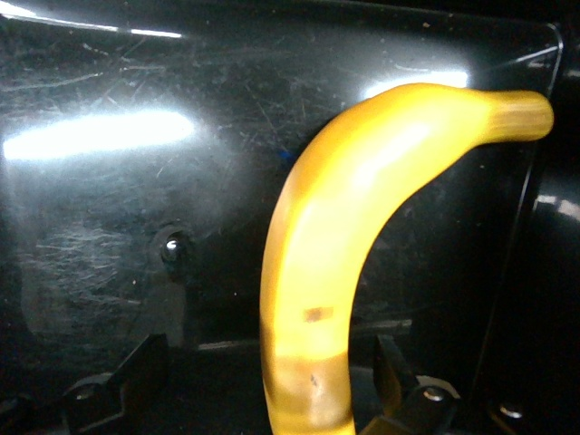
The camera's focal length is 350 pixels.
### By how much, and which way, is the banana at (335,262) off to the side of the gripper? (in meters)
right by 0.025 meters

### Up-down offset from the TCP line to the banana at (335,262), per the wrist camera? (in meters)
up by 0.052 meters

